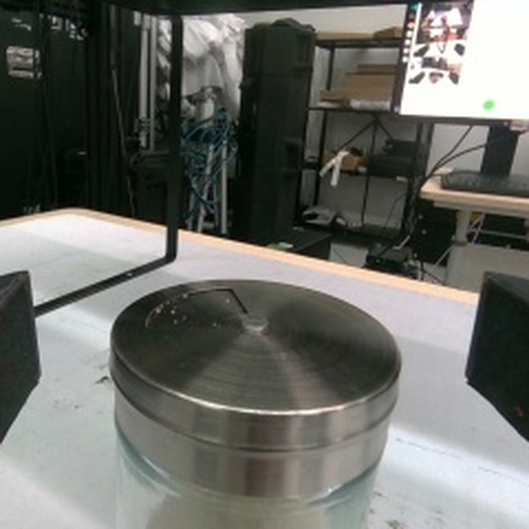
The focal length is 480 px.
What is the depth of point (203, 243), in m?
0.498
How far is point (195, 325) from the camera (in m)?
0.082
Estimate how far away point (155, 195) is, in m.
2.011
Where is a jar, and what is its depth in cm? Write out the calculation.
Location: (254, 364)
Edge pixels: (115, 404), (393, 404)
Span in pixels = 393 - 115 = 278 px
Real span ≈ 4.2 cm
Depth = focal length * real span / span in pixels = 480 * 4.2 / 278 = 7.3 cm
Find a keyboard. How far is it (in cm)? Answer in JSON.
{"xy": [508, 186], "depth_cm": 116.9}
